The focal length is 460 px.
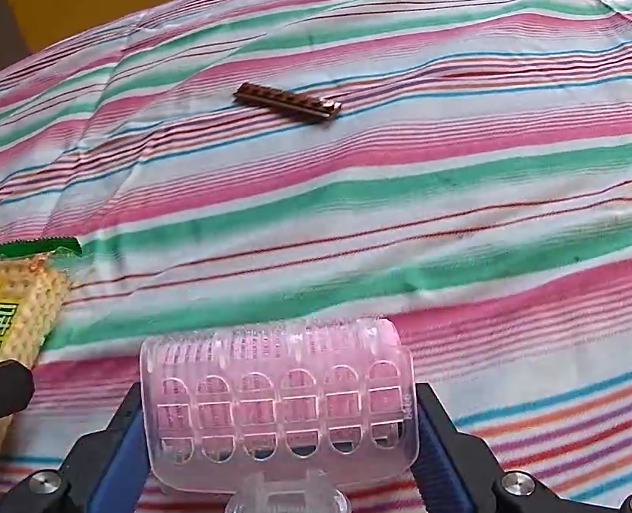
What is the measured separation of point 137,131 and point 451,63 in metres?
0.17

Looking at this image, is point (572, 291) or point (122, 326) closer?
point (572, 291)

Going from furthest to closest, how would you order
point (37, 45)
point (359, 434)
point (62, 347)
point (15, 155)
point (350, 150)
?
point (37, 45)
point (15, 155)
point (350, 150)
point (62, 347)
point (359, 434)

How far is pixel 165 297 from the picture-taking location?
16.5 centimetres

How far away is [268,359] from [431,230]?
0.08 meters

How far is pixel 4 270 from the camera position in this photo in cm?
16.2

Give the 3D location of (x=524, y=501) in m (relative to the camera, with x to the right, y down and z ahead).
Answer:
(0.039, 0.044, 0.069)

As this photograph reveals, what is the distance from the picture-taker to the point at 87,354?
6.10 inches

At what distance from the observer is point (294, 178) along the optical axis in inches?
7.46

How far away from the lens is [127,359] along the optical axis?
150 mm

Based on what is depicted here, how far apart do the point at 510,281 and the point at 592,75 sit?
0.14 m

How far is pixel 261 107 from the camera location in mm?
226

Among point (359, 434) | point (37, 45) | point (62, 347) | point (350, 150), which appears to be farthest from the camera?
point (37, 45)

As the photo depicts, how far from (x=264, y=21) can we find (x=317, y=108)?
0.385 feet

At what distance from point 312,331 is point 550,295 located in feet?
0.26

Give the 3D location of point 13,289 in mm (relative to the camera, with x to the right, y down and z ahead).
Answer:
(-119, 13, 155)

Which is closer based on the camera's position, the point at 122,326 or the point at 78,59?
the point at 122,326

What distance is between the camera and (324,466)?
103mm

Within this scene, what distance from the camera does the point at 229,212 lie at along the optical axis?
185 millimetres

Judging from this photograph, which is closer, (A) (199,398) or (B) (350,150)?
(A) (199,398)

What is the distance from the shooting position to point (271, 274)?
162mm

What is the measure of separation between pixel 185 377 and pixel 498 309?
0.311 feet

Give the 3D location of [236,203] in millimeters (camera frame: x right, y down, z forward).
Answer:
(-32, -22, 187)
